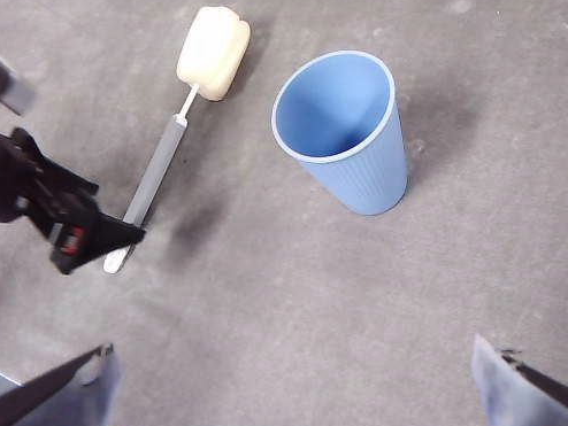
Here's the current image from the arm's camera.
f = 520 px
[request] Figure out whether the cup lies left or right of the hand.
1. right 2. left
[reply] 1
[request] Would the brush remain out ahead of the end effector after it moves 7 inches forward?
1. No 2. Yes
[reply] 2
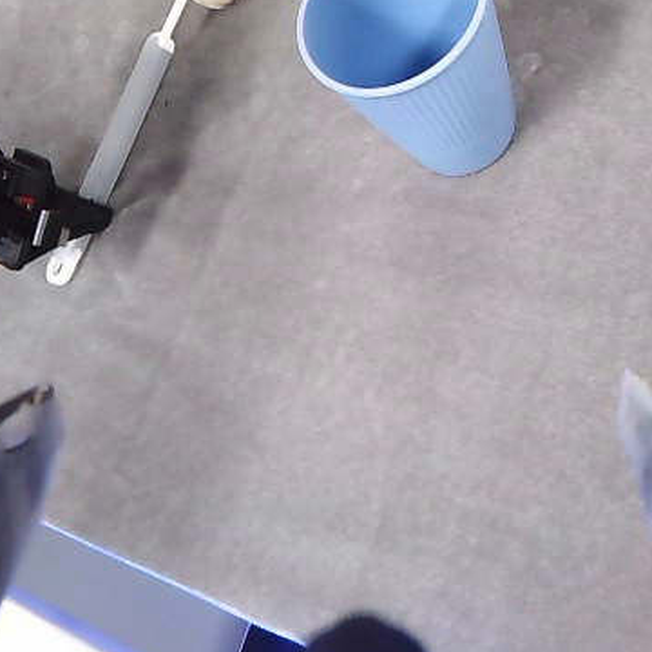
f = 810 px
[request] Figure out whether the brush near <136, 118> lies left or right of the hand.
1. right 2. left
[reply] 2
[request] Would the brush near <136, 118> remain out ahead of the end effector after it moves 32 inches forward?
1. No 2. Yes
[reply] 1
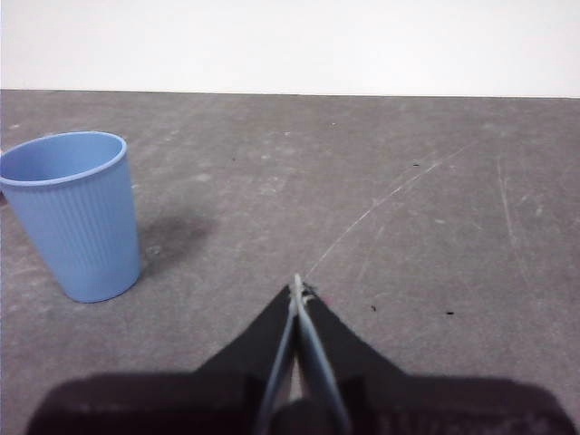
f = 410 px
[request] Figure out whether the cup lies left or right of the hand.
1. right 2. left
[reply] 2
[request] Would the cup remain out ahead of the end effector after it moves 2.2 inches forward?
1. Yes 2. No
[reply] 1
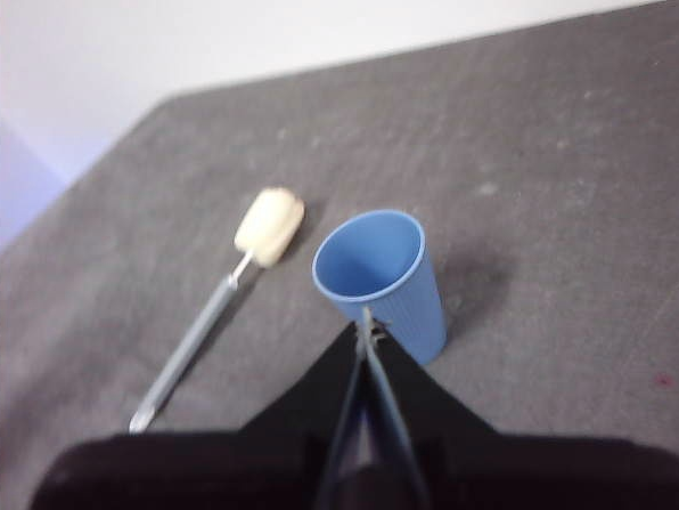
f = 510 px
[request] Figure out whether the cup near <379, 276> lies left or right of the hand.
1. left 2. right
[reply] 2
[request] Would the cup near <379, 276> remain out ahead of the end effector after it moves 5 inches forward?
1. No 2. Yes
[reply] 2
